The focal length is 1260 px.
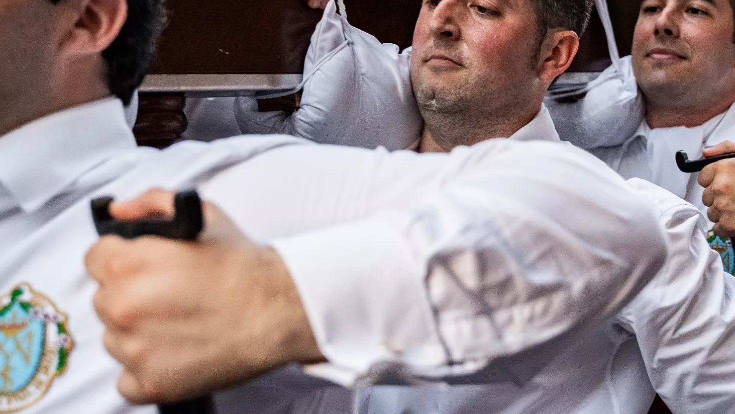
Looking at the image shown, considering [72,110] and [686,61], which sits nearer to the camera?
[72,110]

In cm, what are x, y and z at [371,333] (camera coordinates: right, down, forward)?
(0, 10, 104)

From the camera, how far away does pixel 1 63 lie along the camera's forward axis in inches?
53.4

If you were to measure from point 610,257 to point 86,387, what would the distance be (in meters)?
0.53

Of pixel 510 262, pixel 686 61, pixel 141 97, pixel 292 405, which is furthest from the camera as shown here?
pixel 686 61

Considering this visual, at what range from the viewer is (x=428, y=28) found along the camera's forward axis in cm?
224

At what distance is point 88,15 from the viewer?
144 centimetres

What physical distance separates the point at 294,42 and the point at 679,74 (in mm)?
1227

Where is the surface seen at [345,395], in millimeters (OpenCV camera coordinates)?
(-25, 222, 1491)

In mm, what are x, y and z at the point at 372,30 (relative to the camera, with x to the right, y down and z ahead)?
(9, -310, 2220)

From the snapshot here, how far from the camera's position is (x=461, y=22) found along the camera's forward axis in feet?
7.46

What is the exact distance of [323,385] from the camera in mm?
1252

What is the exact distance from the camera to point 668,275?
206 cm

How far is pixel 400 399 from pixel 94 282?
2.78 ft

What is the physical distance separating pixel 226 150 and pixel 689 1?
190 centimetres

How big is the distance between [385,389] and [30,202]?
0.85 m

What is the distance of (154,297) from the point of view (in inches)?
41.5

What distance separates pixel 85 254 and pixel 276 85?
2.58 ft

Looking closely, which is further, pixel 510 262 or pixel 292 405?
pixel 292 405

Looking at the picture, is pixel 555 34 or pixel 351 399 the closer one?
pixel 351 399

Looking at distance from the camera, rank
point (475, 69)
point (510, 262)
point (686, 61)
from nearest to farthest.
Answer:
point (510, 262) < point (475, 69) < point (686, 61)

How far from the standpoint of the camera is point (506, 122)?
7.79ft

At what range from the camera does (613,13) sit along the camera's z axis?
2.93m
